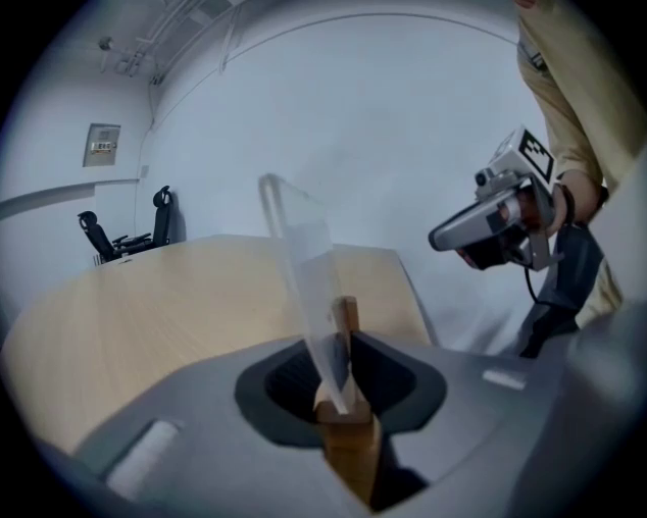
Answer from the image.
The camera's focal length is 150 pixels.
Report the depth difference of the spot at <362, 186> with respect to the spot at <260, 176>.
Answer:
approximately -134 mm
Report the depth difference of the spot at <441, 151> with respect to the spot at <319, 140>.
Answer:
approximately -142 mm
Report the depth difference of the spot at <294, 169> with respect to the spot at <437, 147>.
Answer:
approximately 212 mm
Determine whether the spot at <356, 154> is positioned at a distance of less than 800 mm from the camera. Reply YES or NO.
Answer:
YES
